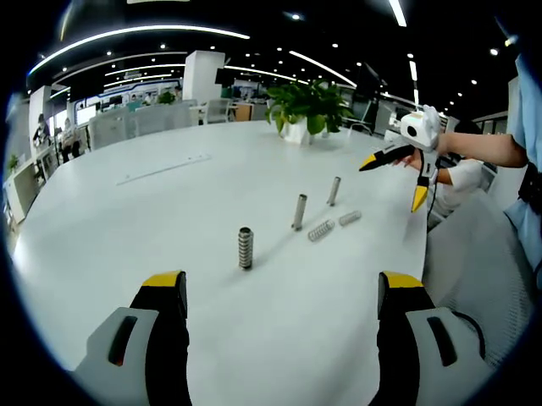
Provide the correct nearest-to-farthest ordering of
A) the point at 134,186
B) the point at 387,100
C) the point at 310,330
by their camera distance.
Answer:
1. the point at 310,330
2. the point at 134,186
3. the point at 387,100

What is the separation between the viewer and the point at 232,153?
545mm

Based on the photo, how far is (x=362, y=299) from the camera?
0.170 metres

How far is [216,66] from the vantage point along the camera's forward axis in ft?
13.018

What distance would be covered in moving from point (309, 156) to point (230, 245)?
18.12 inches

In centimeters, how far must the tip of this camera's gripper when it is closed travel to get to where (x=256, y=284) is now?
8.0

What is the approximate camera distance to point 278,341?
12.6cm

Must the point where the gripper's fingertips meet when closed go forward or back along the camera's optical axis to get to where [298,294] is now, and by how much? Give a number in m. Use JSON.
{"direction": "forward", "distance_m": 0.059}

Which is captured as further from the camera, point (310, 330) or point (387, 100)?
point (387, 100)

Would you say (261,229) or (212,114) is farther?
(212,114)

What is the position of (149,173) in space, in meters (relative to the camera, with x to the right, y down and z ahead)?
(-0.331, -0.061, 0.370)

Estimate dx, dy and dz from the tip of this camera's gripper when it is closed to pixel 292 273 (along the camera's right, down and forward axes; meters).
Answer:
(0.013, 0.032, 0.084)

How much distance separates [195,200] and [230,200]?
0.219 feet

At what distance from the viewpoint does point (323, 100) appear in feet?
1.938

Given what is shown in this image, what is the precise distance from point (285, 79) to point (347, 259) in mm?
6873

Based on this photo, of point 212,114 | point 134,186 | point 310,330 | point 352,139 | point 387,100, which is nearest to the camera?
point 310,330

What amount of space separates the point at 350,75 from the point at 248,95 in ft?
11.814

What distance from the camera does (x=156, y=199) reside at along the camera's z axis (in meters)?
0.287

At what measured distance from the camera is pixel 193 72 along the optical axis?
3.657m

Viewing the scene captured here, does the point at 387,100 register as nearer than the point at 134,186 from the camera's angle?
No

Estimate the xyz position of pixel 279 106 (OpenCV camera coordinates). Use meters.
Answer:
(0.006, -0.404, 0.720)

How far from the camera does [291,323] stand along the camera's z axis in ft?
0.472

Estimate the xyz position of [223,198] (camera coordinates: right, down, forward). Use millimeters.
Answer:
(-103, 1, 321)

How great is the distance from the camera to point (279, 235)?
25.5cm

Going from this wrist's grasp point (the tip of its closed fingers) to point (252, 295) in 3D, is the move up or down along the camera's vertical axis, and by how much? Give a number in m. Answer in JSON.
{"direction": "down", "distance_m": 0.045}

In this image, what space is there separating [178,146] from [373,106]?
6.357ft

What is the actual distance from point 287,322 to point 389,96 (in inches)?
258.05
